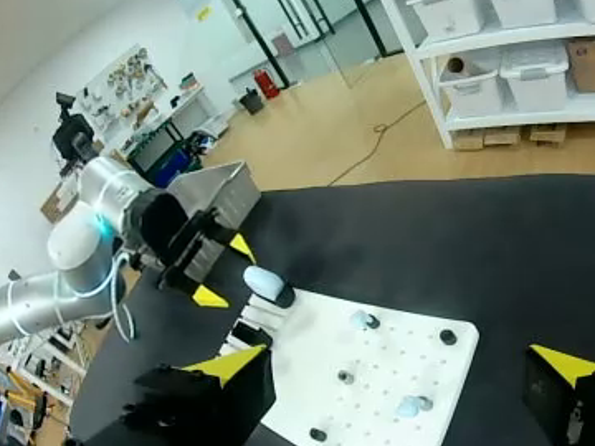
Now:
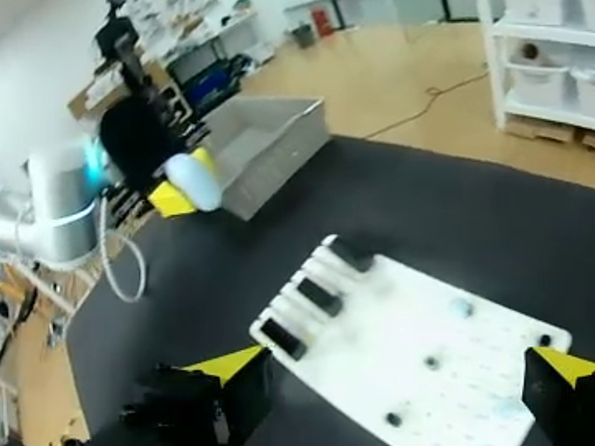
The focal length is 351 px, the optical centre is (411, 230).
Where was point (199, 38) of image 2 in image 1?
[153, 124]
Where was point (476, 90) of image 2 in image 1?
[419, 116]
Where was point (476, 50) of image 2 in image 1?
[411, 78]
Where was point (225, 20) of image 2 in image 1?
[175, 101]
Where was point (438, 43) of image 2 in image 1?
[377, 80]
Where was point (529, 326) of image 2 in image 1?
[435, 325]
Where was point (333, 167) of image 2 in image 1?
[264, 221]
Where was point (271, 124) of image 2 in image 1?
[213, 194]
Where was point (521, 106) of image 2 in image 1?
[462, 120]
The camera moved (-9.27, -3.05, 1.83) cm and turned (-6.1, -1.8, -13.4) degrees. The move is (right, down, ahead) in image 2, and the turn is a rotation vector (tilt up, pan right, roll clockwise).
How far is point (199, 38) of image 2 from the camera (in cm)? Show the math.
Match in image 1: (153, 124)
Lens distortion: too large to triangulate
Estimated depth ≈ 315.8 cm
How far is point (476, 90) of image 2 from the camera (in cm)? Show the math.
Match in image 1: (419, 116)
Lens distortion: too large to triangulate
Estimated depth ≈ 210.6 cm
